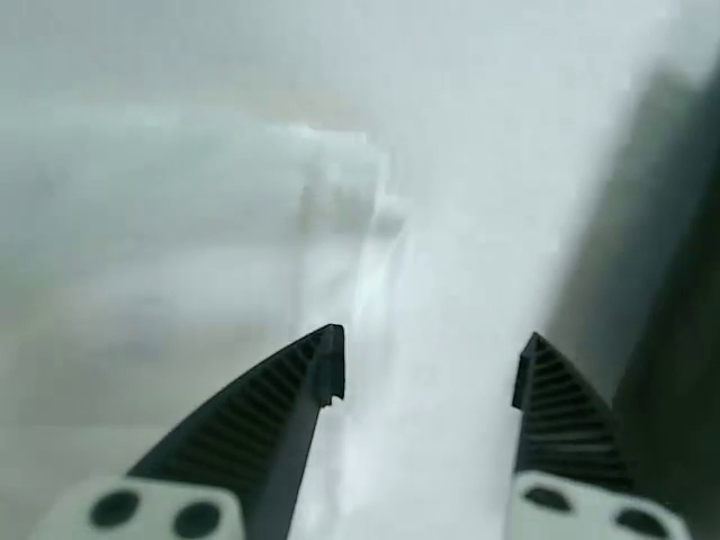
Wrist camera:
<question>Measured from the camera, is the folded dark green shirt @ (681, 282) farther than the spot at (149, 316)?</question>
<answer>No.</answer>
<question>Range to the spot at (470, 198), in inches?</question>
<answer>6.5 inches.</answer>
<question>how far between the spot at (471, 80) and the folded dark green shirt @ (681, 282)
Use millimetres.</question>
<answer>84 millimetres.</answer>
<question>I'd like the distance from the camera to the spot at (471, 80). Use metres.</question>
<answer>0.158 metres.</answer>
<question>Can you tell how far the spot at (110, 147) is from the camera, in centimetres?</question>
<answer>16.2 centimetres.</answer>
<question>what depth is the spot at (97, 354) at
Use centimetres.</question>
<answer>17.7 centimetres.</answer>
